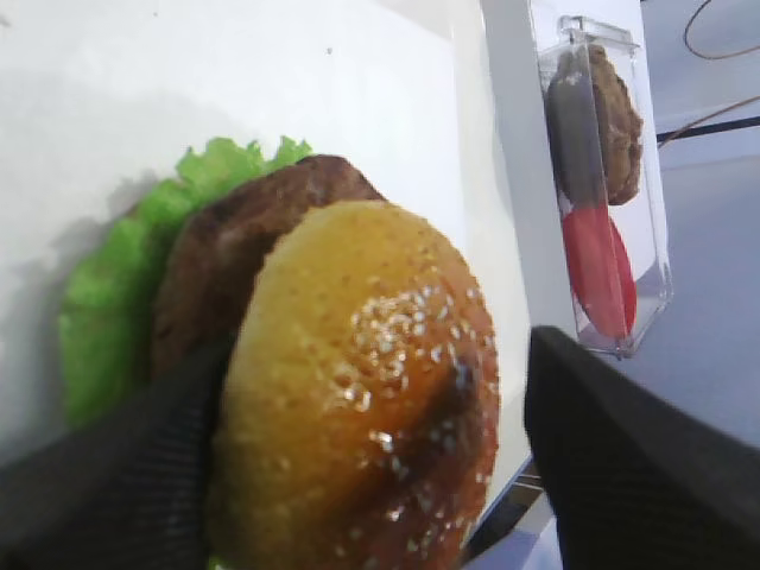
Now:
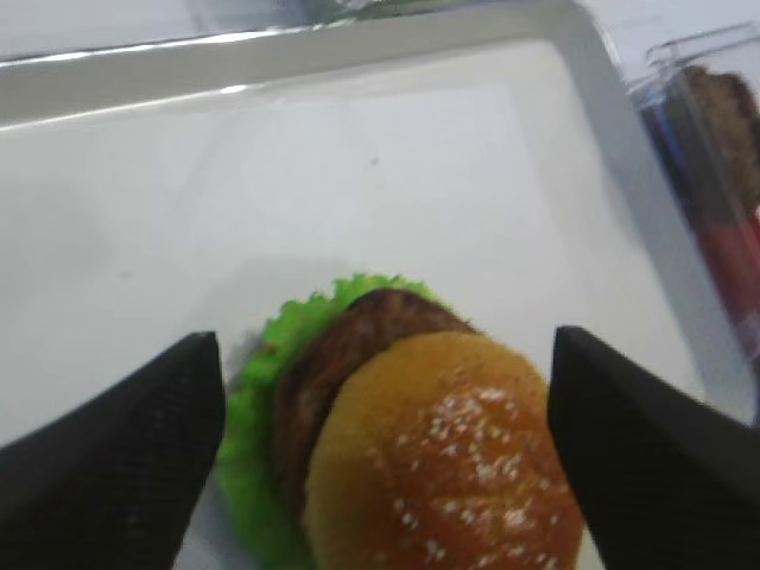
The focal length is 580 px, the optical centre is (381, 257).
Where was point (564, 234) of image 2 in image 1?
[461, 176]
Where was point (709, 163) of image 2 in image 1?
[592, 139]
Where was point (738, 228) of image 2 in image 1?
[600, 206]
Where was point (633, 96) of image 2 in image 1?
[540, 60]
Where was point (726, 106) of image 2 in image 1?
[617, 88]
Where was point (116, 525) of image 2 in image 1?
on the gripper
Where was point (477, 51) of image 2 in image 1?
out of view
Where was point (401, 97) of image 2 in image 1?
out of view
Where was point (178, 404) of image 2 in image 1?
on the gripper
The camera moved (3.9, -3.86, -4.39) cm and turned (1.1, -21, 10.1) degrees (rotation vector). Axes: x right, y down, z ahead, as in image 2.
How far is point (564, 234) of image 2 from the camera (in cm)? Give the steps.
In image 1: (461, 176)
Lens distortion: small
Without the rotation = (461, 176) rotated by (-1.1, 21, -10.1) degrees = (681, 143)
Parallax in x = 681 - 564 = 117 px
Pixels from centre = 681 - 381 = 300 px
Depth = (focal length * move right - pixels from centre * move ahead) / parallax = (580 * 3.9 - 300 * (-4.39)) / 117 = (2262 - (-1317)) / 117 = 3579 / 117 = 30.6 cm
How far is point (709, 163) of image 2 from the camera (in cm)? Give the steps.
In image 1: (592, 139)
Lens distortion: small
Without the rotation = (592, 139) rotated by (-1.1, 21, -10.1) degrees = (849, 60)
Parallax in x = 849 - 709 = 140 px
Pixels from centre = 849 - 381 = 468 px
Depth = (focal length * move right - pixels from centre * move ahead) / parallax = (580 * 3.9 - 468 * (-4.39)) / 140 = (2262 - (-2054.52)) / 140 = 4316.52 / 140 = 30.8 cm
